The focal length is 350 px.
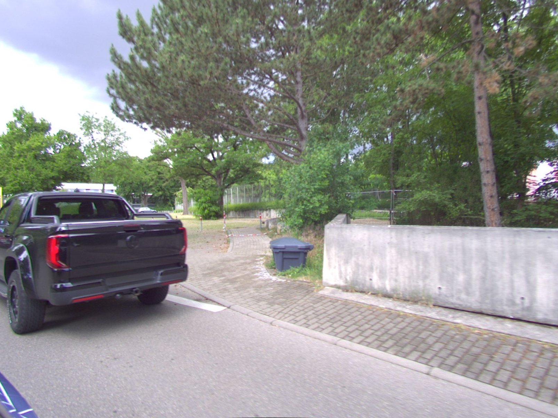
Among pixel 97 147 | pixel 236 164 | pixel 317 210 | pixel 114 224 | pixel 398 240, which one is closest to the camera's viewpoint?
pixel 114 224

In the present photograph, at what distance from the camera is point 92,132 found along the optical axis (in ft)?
127

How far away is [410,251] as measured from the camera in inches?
191

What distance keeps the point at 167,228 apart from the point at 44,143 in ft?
129

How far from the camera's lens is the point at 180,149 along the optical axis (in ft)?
121

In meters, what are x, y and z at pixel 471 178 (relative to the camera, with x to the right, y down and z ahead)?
(7.73, -1.17, 14.12)

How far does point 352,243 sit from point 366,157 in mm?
9118

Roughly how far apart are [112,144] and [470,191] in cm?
4001

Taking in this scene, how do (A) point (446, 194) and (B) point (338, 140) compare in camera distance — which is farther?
(A) point (446, 194)

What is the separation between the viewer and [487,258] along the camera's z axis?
4229mm

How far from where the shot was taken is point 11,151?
124 feet

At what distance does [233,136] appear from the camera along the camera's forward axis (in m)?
36.6

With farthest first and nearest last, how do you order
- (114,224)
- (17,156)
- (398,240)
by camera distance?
(17,156)
(398,240)
(114,224)

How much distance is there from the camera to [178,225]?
4.28 meters

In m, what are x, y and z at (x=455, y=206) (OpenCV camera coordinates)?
(6.30, -0.08, 12.56)

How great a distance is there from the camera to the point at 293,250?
7.03 metres

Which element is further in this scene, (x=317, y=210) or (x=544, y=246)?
(x=317, y=210)

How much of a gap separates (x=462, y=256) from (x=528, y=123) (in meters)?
11.3

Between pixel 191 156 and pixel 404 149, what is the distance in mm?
20951

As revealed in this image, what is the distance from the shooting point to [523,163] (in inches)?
519

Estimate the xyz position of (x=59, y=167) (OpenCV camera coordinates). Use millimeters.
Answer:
(-22317, -4059, 34913)

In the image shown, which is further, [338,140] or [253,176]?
[253,176]

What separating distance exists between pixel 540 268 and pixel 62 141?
1699 inches
